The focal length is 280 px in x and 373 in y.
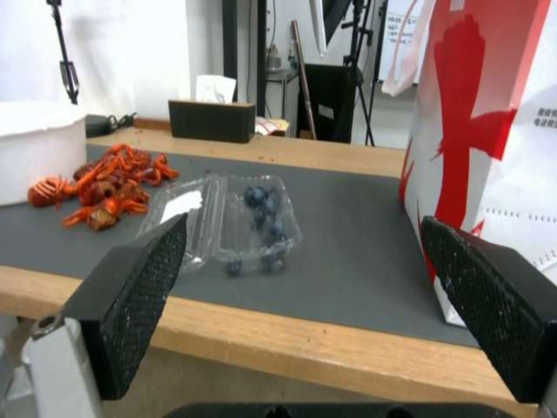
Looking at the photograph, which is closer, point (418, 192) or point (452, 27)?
point (452, 27)

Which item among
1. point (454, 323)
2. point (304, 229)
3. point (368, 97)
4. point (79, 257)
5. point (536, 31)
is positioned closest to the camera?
point (536, 31)

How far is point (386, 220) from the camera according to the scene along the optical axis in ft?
1.489

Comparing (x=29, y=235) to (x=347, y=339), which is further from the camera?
(x=29, y=235)

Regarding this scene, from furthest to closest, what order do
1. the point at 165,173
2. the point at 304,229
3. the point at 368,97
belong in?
1. the point at 368,97
2. the point at 165,173
3. the point at 304,229

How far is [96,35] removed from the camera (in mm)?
860

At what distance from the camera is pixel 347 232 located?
0.421 m

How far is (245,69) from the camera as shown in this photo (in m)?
1.200

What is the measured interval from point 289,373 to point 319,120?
2.552m

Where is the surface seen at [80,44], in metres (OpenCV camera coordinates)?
(-0.621, -0.396, 0.876)

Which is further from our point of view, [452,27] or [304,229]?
[304,229]

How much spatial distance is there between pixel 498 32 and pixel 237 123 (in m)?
0.619

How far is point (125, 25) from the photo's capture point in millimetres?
836

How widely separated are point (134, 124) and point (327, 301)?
2.666 feet

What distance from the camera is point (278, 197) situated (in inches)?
17.88

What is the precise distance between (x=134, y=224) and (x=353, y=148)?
0.591 meters

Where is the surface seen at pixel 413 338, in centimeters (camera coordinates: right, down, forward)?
(12.8, 8.9, 26.5)

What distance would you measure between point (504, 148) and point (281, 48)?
2.588m

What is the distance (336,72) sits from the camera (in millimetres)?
2460

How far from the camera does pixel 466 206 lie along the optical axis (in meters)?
0.259

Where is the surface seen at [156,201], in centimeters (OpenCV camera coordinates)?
(-18.9, -1.3, 43.7)

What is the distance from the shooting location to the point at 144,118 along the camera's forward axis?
87.8 centimetres

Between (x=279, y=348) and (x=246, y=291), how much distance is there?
0.238 feet
